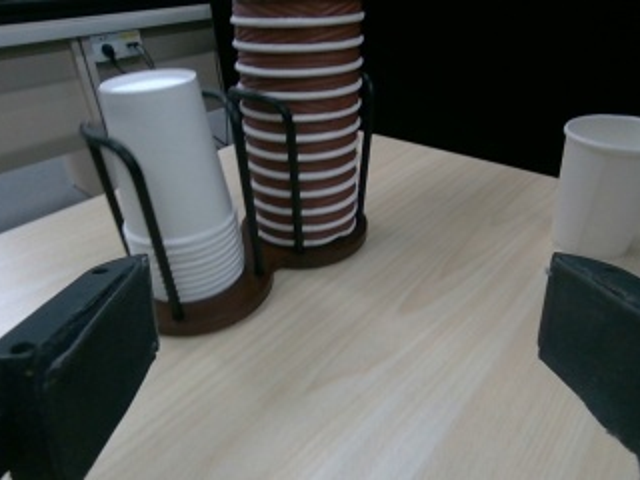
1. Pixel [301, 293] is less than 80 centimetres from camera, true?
Yes
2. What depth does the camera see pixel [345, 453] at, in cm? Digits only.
20.8
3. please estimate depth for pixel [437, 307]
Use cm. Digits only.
29.4
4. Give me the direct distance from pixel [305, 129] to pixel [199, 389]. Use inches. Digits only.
6.8
